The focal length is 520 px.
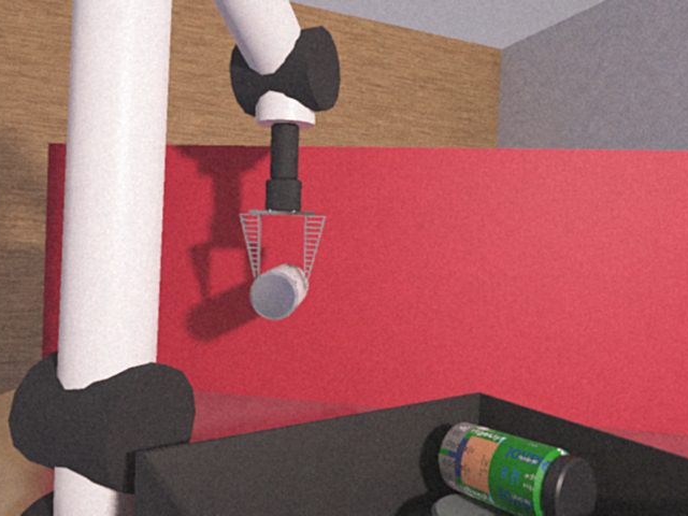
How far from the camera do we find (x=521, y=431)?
580 mm

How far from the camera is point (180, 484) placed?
40.8 centimetres

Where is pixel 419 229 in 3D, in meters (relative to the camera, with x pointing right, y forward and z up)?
(0.132, 0.932, 0.051)

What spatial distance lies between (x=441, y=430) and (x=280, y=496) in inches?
8.14

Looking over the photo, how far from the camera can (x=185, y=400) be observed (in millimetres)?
476

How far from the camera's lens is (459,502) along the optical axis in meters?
0.524

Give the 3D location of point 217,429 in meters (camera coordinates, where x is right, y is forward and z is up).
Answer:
(-0.193, 0.780, -0.260)

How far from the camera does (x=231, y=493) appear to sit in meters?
0.436

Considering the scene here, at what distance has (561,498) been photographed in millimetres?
447

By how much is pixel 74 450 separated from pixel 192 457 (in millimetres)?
95

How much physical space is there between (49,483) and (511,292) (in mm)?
739

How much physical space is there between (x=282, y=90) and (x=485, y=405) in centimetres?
46.8

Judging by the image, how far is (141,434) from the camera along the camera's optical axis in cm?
42.5

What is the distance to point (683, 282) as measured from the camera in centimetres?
89.8

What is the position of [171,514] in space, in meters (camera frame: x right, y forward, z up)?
(-0.110, 0.323, -0.162)

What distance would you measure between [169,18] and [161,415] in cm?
35.6

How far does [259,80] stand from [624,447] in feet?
1.914

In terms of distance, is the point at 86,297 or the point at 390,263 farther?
the point at 390,263

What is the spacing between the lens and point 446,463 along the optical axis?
533mm
